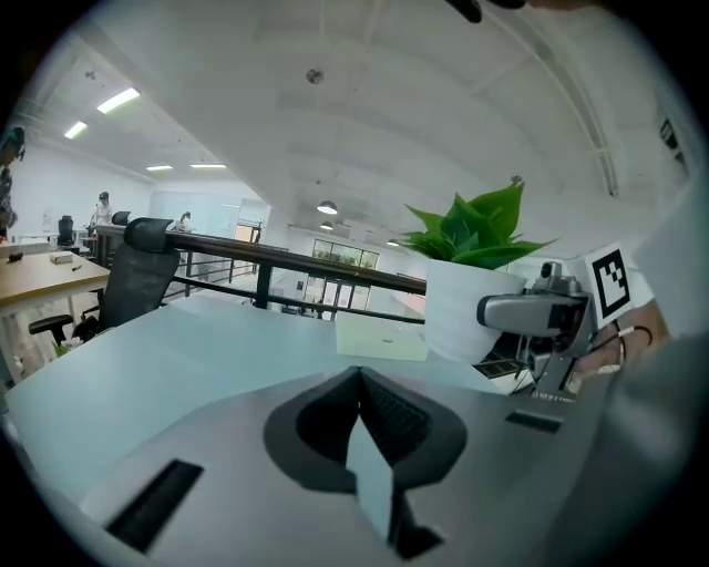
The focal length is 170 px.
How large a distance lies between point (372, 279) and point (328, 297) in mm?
7505

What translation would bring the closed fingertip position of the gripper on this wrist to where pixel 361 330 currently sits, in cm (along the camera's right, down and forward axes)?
(2.0, 10.1, 44.2)

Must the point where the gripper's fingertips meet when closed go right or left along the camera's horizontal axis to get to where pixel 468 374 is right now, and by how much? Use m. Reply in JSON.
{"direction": "right", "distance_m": 0.399}

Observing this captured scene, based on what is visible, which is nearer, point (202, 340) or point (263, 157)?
point (202, 340)

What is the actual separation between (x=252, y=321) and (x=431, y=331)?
0.588m

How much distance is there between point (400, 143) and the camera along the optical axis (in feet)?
8.751

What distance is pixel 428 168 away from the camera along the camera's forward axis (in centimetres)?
317.6

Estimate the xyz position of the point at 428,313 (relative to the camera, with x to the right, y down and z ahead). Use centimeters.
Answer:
(8.2, 3.2, 17.2)

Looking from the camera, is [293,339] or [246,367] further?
[293,339]

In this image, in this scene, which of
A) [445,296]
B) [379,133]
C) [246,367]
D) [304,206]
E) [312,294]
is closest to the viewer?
[445,296]

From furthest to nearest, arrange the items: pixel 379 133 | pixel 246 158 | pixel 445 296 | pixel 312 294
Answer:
pixel 312 294 > pixel 379 133 > pixel 246 158 > pixel 445 296

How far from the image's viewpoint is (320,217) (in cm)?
663.7

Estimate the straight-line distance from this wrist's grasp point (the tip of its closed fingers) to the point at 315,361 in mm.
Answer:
366

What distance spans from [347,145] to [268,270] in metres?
3.791

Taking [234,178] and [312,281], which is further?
[312,281]

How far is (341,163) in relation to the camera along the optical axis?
3.701 metres

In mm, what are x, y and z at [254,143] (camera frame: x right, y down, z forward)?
(-1721, -2465, 2121)

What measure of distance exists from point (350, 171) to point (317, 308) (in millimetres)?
4478

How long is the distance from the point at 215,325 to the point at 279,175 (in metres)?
4.669

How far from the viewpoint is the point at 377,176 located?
3984 millimetres

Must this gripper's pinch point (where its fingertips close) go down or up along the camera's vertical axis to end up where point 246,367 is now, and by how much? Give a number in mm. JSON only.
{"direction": "down", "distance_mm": 137}

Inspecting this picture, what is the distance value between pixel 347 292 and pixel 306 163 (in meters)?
5.886

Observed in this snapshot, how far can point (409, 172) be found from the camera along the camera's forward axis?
3492mm

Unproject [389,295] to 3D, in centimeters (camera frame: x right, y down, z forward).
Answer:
(175.6, 50.0, 802.8)

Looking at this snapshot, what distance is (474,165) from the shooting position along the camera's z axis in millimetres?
2533

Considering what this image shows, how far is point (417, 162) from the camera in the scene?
307.1 cm

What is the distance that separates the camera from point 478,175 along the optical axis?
2765 millimetres
